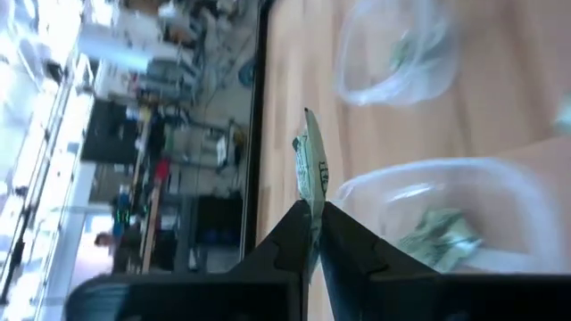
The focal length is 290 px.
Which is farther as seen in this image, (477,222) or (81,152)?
(81,152)

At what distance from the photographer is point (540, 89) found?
0.533 feet

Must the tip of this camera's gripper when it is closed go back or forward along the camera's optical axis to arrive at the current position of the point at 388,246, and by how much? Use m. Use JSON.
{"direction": "back", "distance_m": 0.040}

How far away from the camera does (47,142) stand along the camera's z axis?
3142mm

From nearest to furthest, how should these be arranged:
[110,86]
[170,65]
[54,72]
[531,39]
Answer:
[531,39] → [54,72] → [110,86] → [170,65]

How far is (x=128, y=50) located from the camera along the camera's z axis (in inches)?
149.54

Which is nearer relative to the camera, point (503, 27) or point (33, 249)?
point (503, 27)

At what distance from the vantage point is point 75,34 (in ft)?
11.464

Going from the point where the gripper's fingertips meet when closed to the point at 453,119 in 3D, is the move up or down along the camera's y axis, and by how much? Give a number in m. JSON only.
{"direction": "up", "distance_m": 0.051}

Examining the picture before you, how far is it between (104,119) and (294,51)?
3.692m

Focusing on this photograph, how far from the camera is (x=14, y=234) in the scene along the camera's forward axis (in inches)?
112.31

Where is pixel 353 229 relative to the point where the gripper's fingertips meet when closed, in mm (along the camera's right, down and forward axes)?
(8, -1, -30)

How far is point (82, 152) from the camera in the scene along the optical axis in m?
3.240

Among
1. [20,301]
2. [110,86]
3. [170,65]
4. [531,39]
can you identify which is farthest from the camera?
[170,65]

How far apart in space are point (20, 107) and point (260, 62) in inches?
149.27

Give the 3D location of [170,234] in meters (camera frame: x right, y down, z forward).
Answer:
(-1.222, 0.749, 3.004)

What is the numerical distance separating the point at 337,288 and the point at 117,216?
3.771 meters

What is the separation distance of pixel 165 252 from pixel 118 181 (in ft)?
3.625

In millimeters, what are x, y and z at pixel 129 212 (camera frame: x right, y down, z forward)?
(-1818, 568, 3301)

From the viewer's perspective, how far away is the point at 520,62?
17.3cm

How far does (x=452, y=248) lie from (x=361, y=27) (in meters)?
0.246

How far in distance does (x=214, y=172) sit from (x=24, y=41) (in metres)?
2.511

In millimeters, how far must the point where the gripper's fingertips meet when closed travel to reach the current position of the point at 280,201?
316

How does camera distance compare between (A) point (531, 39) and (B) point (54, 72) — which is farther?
(B) point (54, 72)

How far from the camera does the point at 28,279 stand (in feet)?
9.400

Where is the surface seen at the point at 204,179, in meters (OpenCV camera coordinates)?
(-1.061, 0.210, 3.687)

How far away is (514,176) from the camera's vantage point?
0.166 metres
